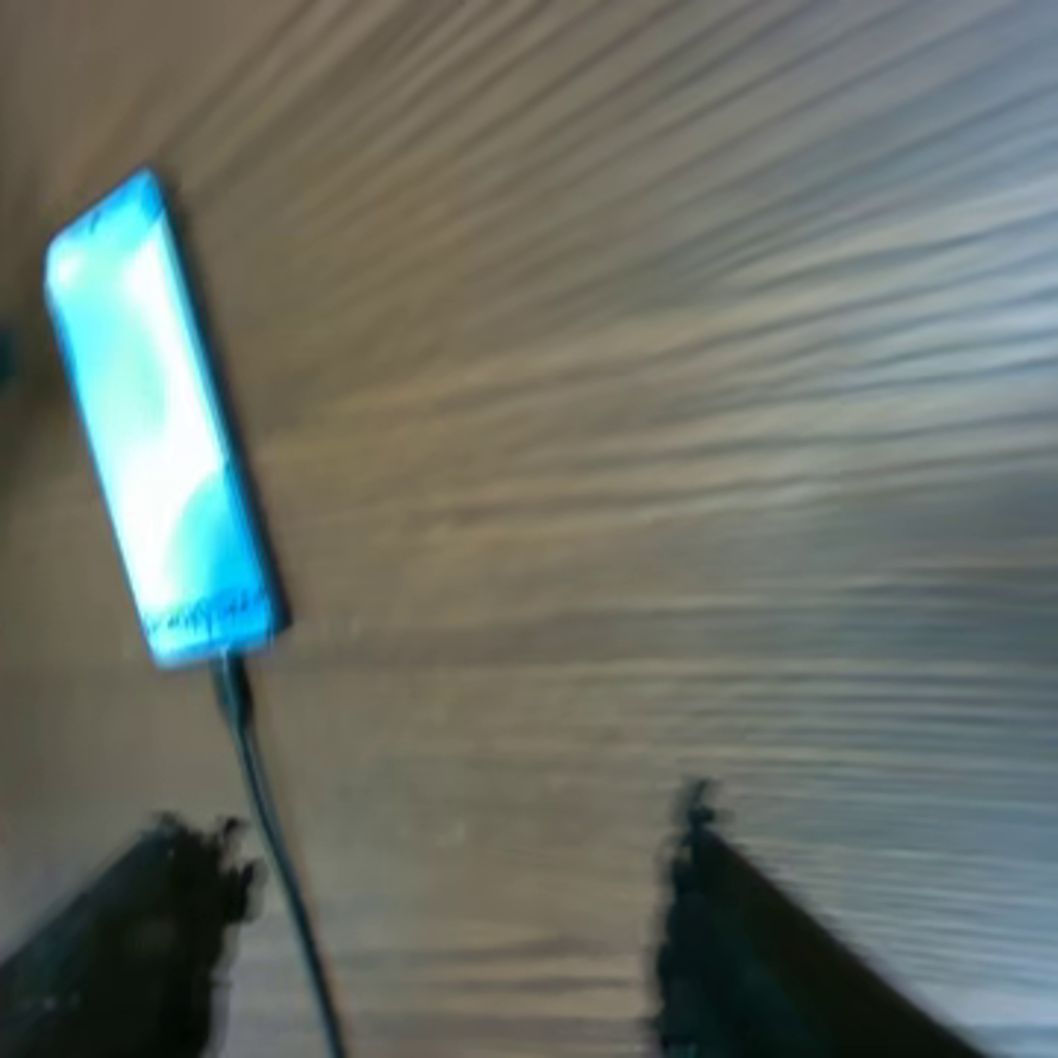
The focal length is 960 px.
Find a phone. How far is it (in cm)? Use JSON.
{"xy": [201, 571], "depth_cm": 32.5}
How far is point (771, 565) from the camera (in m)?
0.217
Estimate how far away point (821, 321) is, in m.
0.201
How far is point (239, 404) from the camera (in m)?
0.312
